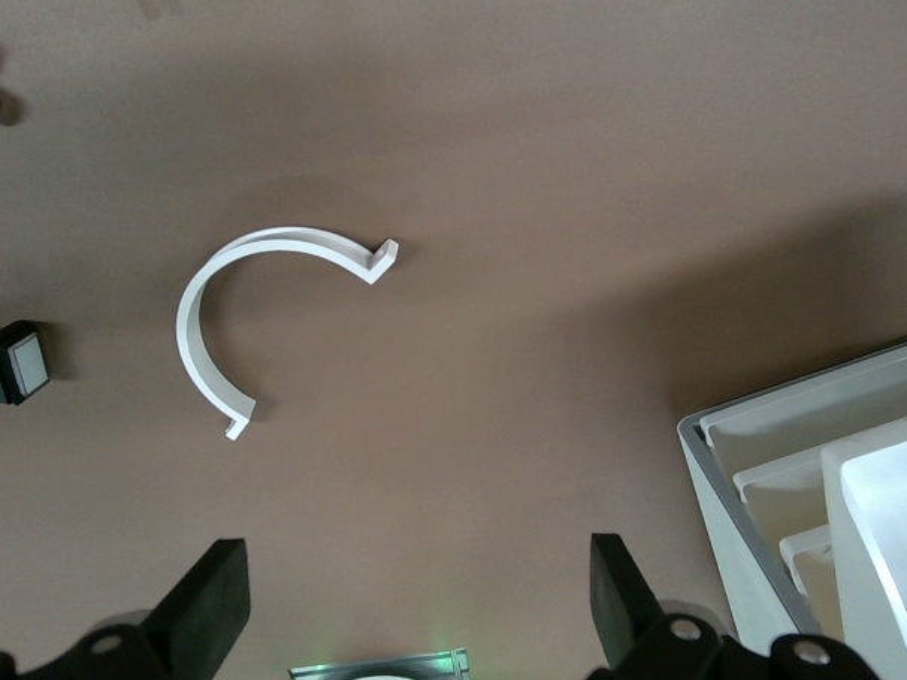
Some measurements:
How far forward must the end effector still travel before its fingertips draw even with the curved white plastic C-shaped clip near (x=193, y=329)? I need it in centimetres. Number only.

24.1

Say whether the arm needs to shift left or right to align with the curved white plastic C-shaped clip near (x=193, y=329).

left

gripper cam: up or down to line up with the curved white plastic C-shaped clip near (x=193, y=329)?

up

